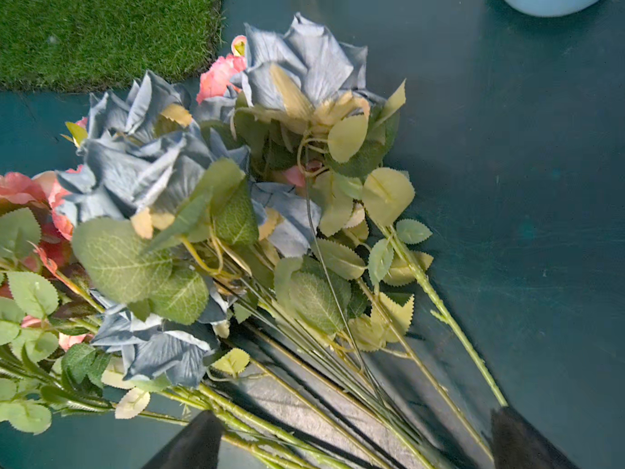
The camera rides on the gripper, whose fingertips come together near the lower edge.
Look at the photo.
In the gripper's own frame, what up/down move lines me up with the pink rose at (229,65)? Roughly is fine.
11 cm up
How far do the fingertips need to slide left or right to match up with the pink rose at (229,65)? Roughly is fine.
10 cm to the left
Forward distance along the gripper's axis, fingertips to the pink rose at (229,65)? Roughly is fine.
Approx. 22 cm
